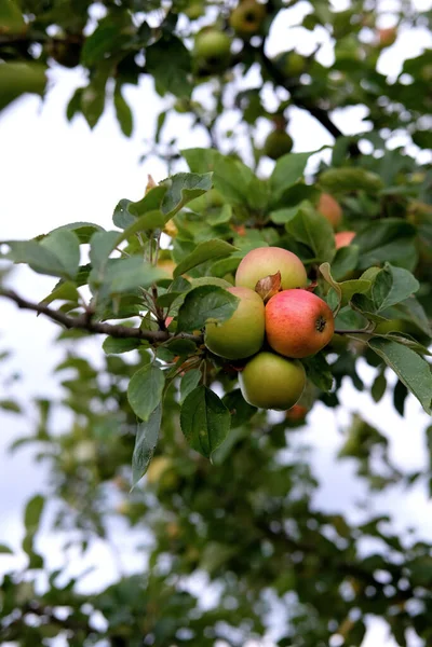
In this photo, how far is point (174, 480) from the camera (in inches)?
98.5

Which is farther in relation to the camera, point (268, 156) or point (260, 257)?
point (268, 156)

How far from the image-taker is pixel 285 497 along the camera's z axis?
9.36 ft

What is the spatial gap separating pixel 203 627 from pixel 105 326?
1545mm

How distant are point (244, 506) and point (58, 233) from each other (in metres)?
2.11

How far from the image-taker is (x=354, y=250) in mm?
1162

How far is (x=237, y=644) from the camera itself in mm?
2664

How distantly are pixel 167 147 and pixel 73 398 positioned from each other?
1091 mm

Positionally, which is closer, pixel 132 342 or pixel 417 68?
pixel 132 342

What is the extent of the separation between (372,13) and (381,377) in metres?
2.14

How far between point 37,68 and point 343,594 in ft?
7.32

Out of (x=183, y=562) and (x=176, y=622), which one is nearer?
(x=176, y=622)

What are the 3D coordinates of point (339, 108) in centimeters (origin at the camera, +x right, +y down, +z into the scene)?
(40, -70, 213)

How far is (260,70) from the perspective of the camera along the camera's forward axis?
1925 millimetres

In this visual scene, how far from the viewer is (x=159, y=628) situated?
1.89 meters

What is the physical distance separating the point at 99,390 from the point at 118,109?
1.05 metres

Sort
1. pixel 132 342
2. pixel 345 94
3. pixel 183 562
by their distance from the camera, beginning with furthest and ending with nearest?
pixel 183 562 > pixel 345 94 > pixel 132 342

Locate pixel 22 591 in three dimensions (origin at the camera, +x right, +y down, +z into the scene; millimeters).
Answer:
(-529, 732, 1793)

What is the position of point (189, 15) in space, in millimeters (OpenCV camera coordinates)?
(-82, -956, 2039)

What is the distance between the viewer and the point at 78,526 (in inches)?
127

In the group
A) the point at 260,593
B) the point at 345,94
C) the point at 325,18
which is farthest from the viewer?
the point at 260,593

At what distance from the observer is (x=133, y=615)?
196cm

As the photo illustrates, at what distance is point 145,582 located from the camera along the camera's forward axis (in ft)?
7.16
